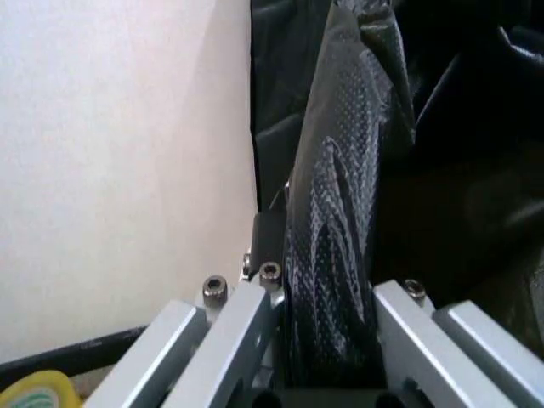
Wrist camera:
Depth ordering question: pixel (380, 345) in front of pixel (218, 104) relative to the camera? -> Yes.
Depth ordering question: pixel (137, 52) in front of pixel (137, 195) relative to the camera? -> Yes.
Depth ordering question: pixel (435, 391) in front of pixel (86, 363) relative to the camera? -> Yes.
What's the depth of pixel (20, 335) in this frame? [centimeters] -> 41.7
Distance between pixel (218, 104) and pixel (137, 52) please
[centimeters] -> 9.9
